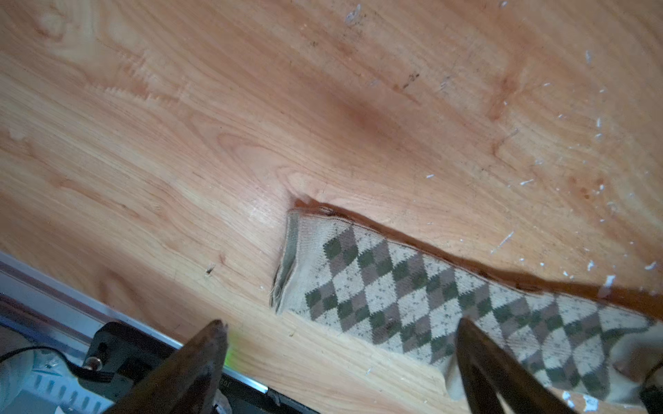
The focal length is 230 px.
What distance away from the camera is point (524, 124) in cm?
15.1

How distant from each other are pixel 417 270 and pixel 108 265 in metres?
0.24

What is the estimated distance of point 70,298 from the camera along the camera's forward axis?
0.19 m

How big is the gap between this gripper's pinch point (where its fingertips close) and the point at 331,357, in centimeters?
13.2

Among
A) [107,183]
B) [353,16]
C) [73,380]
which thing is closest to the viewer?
[353,16]

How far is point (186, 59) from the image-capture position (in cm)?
14.4

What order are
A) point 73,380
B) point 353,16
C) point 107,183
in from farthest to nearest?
point 73,380 → point 107,183 → point 353,16

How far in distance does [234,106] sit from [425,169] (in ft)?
0.43

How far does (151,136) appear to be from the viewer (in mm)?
156

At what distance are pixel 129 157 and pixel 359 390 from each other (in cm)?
25.4

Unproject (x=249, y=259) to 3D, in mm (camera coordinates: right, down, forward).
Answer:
(-67, 43, 178)

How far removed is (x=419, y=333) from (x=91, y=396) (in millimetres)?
285

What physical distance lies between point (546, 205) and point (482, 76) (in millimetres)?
97

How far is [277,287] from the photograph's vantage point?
177mm

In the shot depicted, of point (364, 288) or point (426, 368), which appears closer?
point (364, 288)

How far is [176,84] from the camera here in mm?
148

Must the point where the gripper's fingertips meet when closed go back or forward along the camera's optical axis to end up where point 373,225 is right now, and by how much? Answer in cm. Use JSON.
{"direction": "forward", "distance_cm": 7.6}

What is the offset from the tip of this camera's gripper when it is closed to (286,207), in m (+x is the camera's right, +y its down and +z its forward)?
(-0.036, -0.046, 0.073)

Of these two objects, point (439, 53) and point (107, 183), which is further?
point (107, 183)

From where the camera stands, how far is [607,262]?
6.86 inches

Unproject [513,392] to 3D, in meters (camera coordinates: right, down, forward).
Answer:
(0.048, 0.050, 0.064)

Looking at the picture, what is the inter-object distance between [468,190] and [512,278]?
0.08 metres

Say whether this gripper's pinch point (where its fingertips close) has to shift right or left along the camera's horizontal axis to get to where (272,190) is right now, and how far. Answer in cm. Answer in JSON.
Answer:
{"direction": "left", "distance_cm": 4.5}

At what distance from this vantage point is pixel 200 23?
0.457 ft

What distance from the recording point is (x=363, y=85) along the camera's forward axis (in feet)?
0.48

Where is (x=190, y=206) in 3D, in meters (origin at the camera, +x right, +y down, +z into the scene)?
(-0.106, 0.005, 0.168)
